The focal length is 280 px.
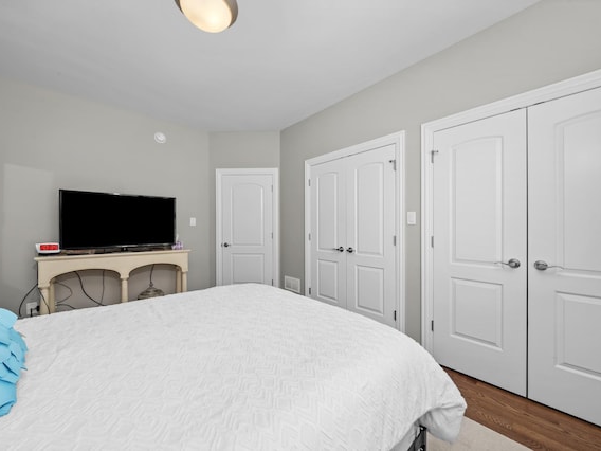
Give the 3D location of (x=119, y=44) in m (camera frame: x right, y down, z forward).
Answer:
(-1.43, -1.42, 2.24)

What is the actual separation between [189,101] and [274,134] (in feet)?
4.14

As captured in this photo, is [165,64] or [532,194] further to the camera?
[165,64]

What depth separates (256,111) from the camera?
3.46 m

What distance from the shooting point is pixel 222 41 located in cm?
218

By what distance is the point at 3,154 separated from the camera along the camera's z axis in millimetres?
2744

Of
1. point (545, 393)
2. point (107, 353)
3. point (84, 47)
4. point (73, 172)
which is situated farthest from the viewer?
point (73, 172)

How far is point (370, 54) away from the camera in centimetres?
232

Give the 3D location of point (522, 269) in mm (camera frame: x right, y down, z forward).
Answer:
(1504, 298, 1859)

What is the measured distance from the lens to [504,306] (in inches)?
76.4

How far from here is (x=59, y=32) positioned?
210 centimetres

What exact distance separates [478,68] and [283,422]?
2.55 meters

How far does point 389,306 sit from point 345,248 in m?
0.79

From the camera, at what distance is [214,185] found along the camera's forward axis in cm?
412

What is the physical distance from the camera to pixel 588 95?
1.59m

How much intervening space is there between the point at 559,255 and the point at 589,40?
127 centimetres

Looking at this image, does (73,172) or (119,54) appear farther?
(73,172)

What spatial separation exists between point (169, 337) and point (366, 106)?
269 centimetres

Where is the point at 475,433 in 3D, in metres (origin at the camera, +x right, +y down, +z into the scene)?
(0.97, 1.16, 1.53)

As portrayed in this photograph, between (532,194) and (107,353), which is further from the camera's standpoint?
(532,194)

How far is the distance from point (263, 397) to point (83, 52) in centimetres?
299

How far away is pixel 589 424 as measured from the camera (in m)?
1.59

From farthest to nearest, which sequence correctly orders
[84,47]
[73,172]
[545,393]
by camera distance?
[73,172]
[84,47]
[545,393]
